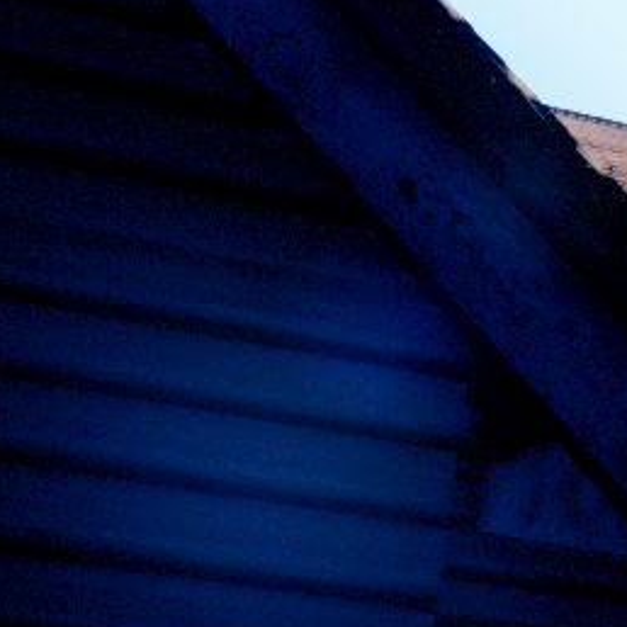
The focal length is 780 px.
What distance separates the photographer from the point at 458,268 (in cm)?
131

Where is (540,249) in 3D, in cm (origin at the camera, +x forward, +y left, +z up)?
(132, -41, 12)

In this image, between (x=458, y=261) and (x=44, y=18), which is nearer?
(x=458, y=261)

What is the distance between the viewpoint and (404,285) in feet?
6.06

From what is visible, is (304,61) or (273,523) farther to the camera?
(273,523)

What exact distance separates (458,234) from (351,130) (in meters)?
0.27

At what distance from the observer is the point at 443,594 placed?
2.78 meters

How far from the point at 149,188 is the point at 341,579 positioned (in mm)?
981

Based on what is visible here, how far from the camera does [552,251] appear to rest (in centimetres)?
132

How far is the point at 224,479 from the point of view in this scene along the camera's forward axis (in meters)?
1.75

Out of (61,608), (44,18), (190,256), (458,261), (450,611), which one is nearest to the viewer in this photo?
(458,261)

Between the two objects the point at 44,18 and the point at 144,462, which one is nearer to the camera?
the point at 144,462

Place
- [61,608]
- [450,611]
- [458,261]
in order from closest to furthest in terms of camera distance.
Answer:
1. [458,261]
2. [61,608]
3. [450,611]

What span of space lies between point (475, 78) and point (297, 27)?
0.34 meters

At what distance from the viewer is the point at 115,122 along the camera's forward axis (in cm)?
193

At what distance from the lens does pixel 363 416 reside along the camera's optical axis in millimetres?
1779

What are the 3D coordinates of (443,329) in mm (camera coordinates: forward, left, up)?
(1824, -318, -35)

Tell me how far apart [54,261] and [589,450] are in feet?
4.05

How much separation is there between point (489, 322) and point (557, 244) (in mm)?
184

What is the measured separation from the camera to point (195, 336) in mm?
1820

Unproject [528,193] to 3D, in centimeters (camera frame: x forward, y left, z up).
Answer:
(127, -37, 21)

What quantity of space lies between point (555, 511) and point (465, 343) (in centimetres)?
52

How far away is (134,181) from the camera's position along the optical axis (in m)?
1.90
